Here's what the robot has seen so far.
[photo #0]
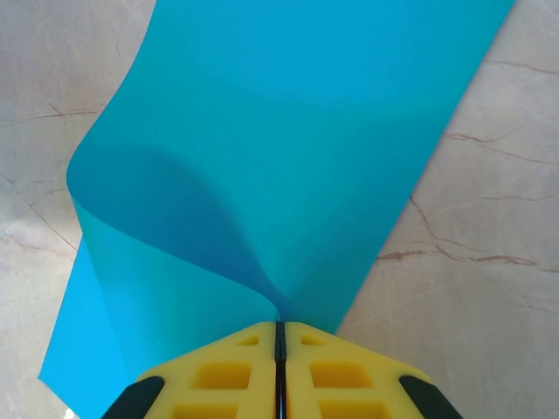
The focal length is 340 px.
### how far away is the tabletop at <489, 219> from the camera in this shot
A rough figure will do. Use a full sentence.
Relative to the camera, the tabletop at <489, 219> sits at a depth of 76 mm.

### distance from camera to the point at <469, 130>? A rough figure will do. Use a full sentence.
From the lens, the point at <469, 130> is about 77 mm away.

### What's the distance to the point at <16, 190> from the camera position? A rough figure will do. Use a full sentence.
The distance from the camera to the point at <16, 190> is 139 mm.

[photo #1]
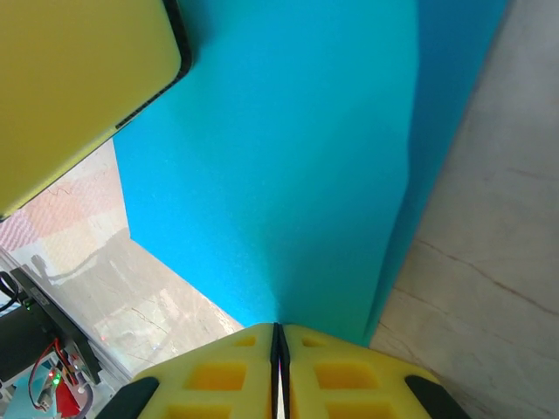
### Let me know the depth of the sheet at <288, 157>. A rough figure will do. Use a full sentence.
The estimated depth of the sheet at <288, 157> from the camera is 65 mm.

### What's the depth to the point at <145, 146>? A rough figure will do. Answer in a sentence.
The camera's distance to the point at <145, 146> comes out to 97 mm.

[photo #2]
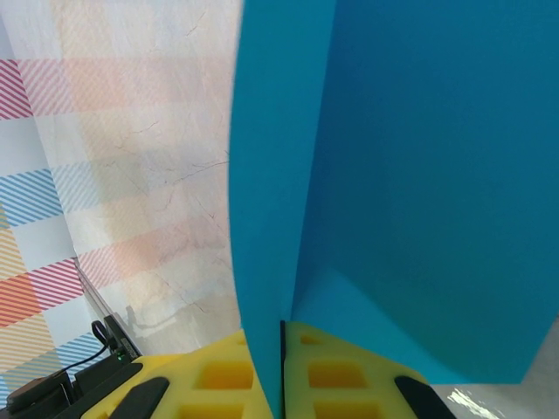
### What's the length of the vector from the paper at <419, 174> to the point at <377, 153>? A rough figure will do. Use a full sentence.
distance from the paper at <419, 174> to the point at <377, 153> is roughly 12 mm

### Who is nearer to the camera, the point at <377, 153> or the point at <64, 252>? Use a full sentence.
Checking the point at <377, 153> against the point at <64, 252>, the one with less depth is the point at <377, 153>.

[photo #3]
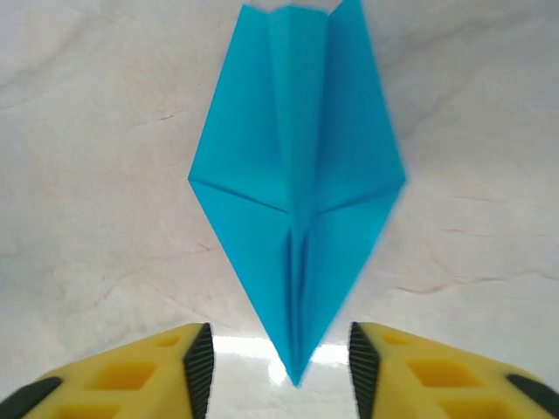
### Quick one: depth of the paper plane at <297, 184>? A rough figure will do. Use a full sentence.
The distance from the camera to the paper plane at <297, 184> is 176 mm.

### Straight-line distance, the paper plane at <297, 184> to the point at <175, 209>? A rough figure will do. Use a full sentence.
The Euclidean distance from the paper plane at <297, 184> to the point at <175, 209> measures 77 mm.

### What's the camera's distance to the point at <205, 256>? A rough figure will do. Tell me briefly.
The point at <205, 256> sits 203 mm from the camera.

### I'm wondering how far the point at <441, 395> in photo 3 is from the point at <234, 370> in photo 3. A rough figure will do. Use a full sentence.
Taking depth into account, the point at <234, 370> in photo 3 and the point at <441, 395> in photo 3 are 172 mm apart.

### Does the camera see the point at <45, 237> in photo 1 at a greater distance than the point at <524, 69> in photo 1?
Yep.

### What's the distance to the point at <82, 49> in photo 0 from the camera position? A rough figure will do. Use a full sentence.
The camera is separated from the point at <82, 49> in photo 0 by 120 mm.

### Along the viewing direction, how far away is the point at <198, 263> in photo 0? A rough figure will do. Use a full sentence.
The image puts the point at <198, 263> in photo 0 at a depth of 106 mm.

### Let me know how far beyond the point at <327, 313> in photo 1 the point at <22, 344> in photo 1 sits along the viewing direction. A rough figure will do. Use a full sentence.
The difference in camera distance, the point at <22, 344> in photo 1 minus the point at <327, 313> in photo 1, is 269 mm.

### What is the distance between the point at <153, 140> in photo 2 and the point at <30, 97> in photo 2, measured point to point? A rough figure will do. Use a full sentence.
The real-world distance between the point at <153, 140> in photo 2 and the point at <30, 97> in photo 2 is approximately 426 mm.

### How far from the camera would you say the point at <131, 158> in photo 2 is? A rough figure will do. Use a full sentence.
As far as I can tell, the point at <131, 158> in photo 2 is 232 mm from the camera.

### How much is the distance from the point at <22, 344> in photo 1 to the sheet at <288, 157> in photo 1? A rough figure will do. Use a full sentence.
The sheet at <288, 157> in photo 1 lies at a distance from the point at <22, 344> in photo 1 of about 410 mm.

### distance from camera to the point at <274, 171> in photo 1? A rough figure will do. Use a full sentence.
The camera is separated from the point at <274, 171> in photo 1 by 69 mm.

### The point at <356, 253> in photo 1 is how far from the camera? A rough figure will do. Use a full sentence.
The estimated depth of the point at <356, 253> in photo 1 from the camera is 64 mm.

